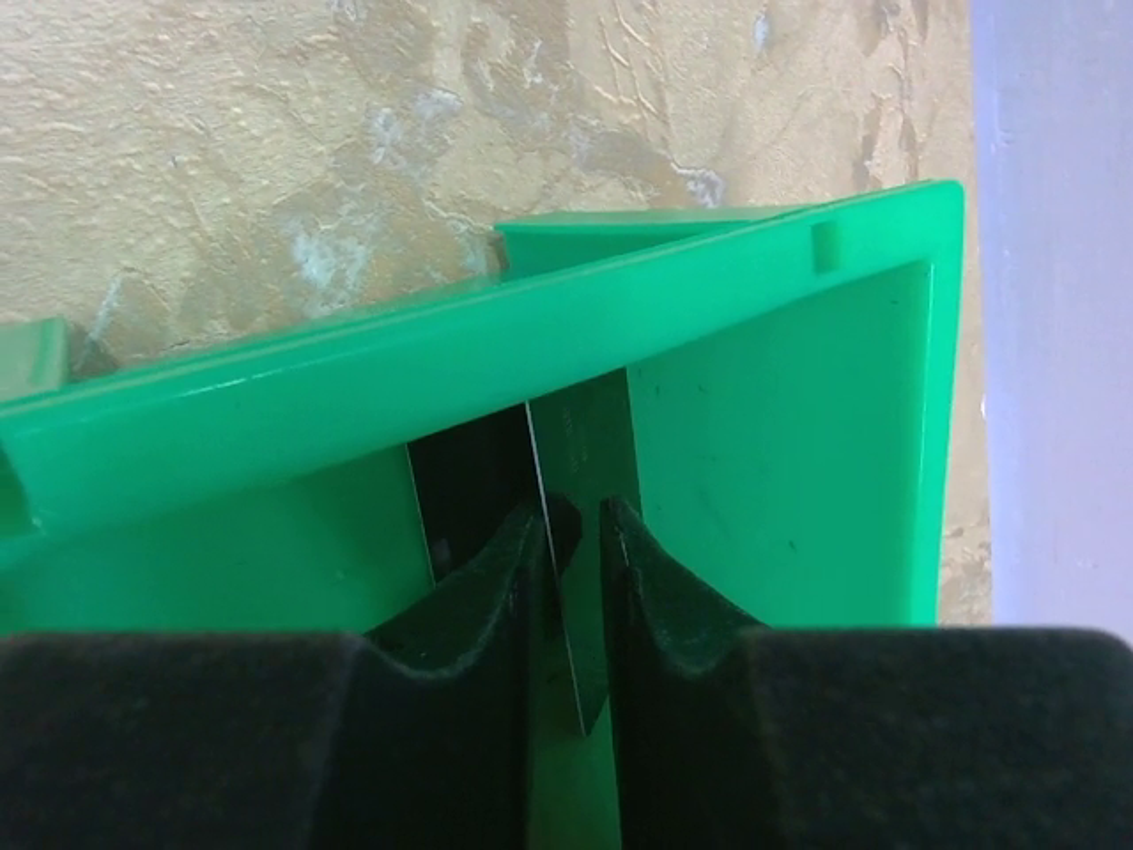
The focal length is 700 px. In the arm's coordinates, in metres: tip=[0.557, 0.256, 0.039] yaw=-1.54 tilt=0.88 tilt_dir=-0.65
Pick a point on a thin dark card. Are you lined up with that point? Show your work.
Thin dark card: pixel (579, 434)
Where the gripper would land, going straight down: (555, 500)
Gap right in the picture ~ 0.009 m
Gap up in the picture ~ 0.013 m
Picture right, in the arm's axes = (cos(yaw), sin(yaw)) = (cos(-1.54), sin(-1.54)) = (0.031, -1.000)
Picture up, in the arm's axes = (-sin(yaw), cos(yaw)) = (1.000, 0.031)
Move = gap right * picture right + gap up * picture up = 0.009 * (0.031, -1.000) + 0.013 * (1.000, 0.031) = (0.013, -0.009) m
Goal = tip + move = (0.557, 0.256) + (0.013, -0.009) = (0.570, 0.247) m
Length of the move = sqrt(0.013**2 + (-0.009)**2) = 0.016 m
Lined up (within 0.02 m)? 0.016 < 0.02, so yes
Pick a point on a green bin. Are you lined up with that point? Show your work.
Green bin: pixel (779, 441)
Where the gripper would land, going straight down: (555, 500)
Gap right in the picture ~ 0.028 m
Gap up in the picture ~ 0.016 m
Picture right, in the arm's axes = (cos(yaw), sin(yaw)) = (cos(-1.54), sin(-1.54)) = (0.031, -1.000)
Picture up, in the arm's axes = (-sin(yaw), cos(yaw)) = (1.000, 0.031)
Move = gap right * picture right + gap up * picture up = 0.028 * (0.031, -1.000) + 0.016 * (1.000, 0.031) = (0.017, -0.028) m
Goal = tip + move = (0.557, 0.256) + (0.017, -0.028) = (0.574, 0.228) m
Length of the move = sqrt(0.017**2 + (-0.028)**2) = 0.033 m
Lined up (within 0.02 m)? 0.033 >= 0.02, so no
